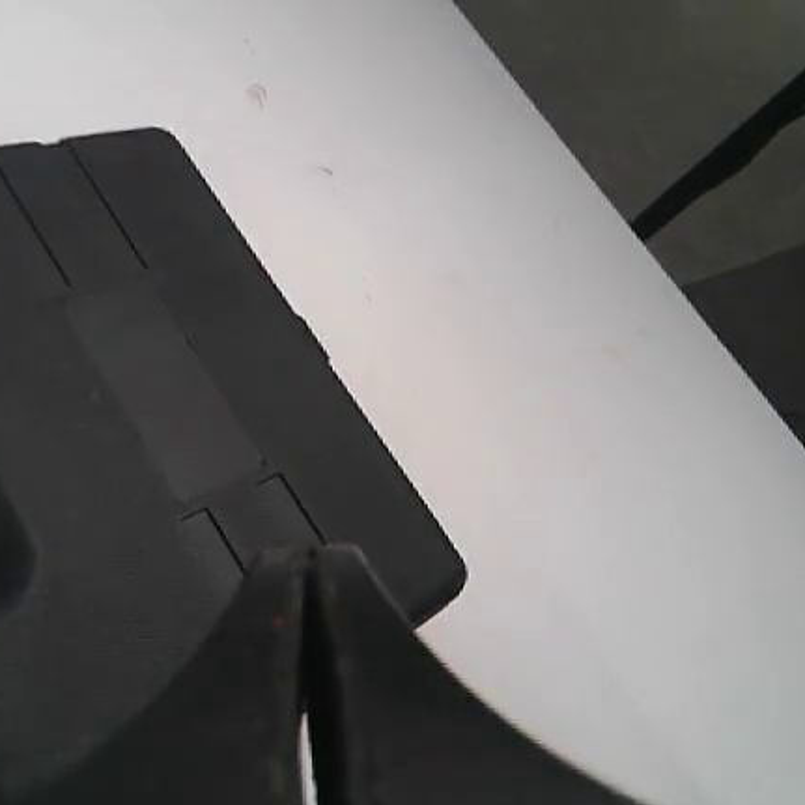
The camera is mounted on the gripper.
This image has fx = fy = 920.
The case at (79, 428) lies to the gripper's left.
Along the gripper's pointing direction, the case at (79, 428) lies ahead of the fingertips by 22 centimeters.
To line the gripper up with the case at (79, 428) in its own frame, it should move 8 centimeters left and 6 centimeters down.
